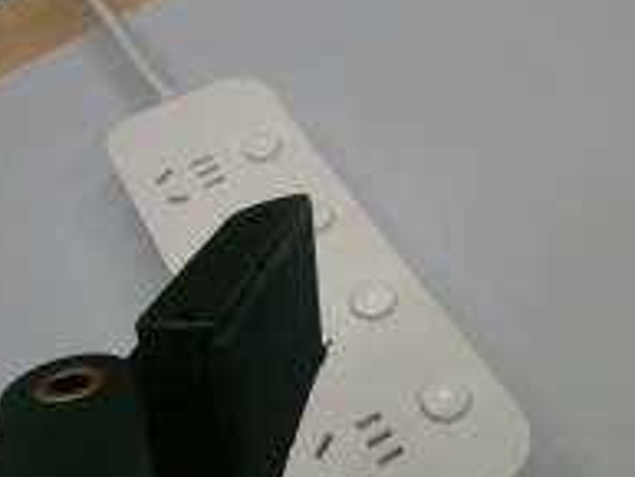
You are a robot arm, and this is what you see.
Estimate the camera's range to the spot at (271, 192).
Close to 0.268 m.

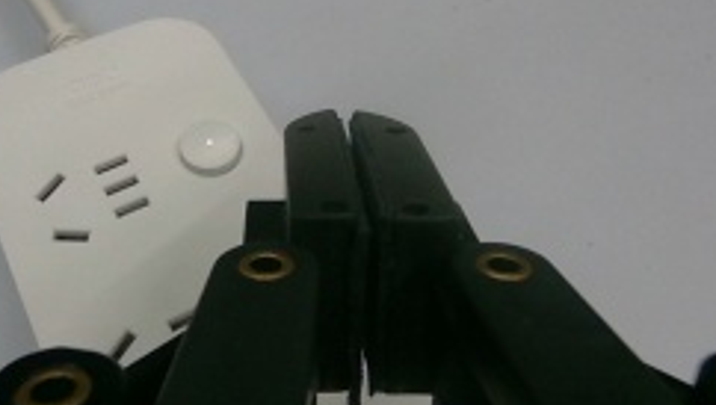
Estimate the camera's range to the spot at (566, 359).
Close to 0.064 m.

